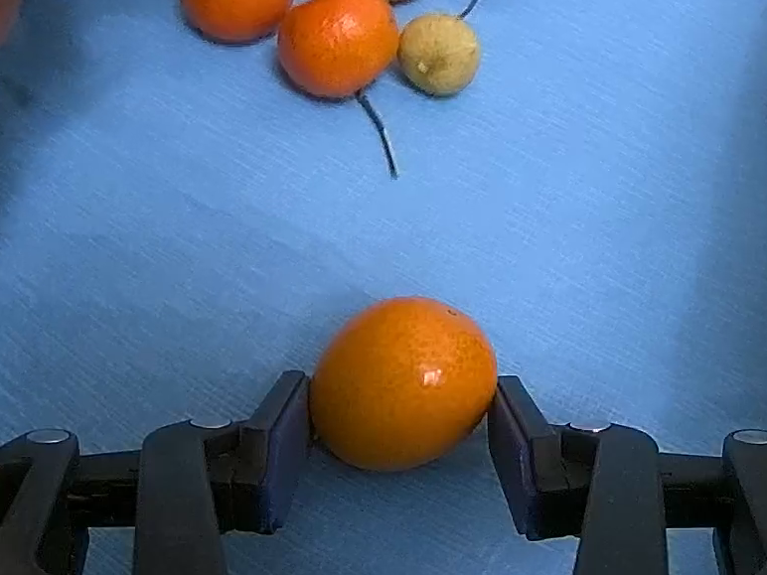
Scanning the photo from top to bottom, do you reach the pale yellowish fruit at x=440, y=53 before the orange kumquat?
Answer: yes
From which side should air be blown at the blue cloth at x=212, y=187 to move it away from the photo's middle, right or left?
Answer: right
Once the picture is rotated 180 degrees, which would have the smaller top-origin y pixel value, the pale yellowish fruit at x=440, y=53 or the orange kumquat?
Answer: the orange kumquat
